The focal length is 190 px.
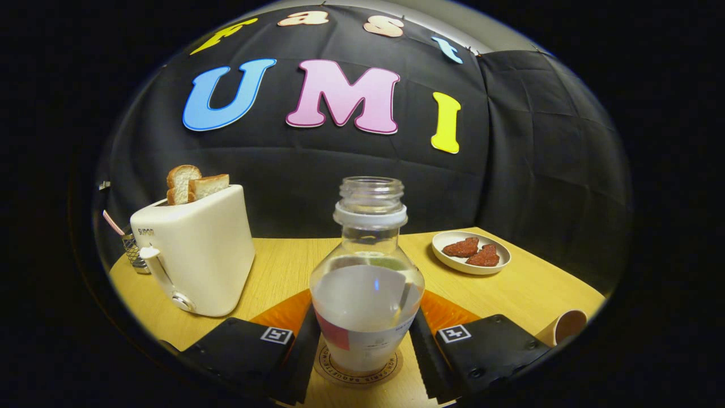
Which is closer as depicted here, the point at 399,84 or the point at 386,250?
the point at 386,250

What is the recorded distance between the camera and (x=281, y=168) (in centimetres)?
44.7

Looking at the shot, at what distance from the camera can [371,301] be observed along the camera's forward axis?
3.02 inches

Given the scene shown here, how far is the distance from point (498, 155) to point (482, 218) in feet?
1.313

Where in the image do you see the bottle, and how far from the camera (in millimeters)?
(367, 283), 80 millimeters

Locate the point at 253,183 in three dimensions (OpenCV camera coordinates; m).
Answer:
(-0.306, -0.085, 0.426)

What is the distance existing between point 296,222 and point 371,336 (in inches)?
18.73

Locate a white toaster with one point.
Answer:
[195,255]

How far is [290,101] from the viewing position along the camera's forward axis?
399mm

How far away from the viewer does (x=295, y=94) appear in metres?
0.397

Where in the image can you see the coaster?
(358, 377)

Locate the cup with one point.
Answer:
[563, 327]

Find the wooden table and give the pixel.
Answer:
(527, 292)

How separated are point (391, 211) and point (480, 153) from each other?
3.007ft

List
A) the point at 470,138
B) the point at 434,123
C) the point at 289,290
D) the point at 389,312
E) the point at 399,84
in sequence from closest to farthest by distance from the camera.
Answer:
1. the point at 389,312
2. the point at 289,290
3. the point at 399,84
4. the point at 434,123
5. the point at 470,138

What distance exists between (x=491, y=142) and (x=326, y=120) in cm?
84.8

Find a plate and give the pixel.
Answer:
[471,252]

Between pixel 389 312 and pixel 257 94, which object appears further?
pixel 257 94

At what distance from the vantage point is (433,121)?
1.948 feet

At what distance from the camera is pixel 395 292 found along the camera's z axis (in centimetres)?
8.0

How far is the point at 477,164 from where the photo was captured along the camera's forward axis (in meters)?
0.754

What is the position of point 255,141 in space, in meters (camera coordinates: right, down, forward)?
(-0.299, -0.215, 0.397)

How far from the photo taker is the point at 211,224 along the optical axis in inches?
5.87
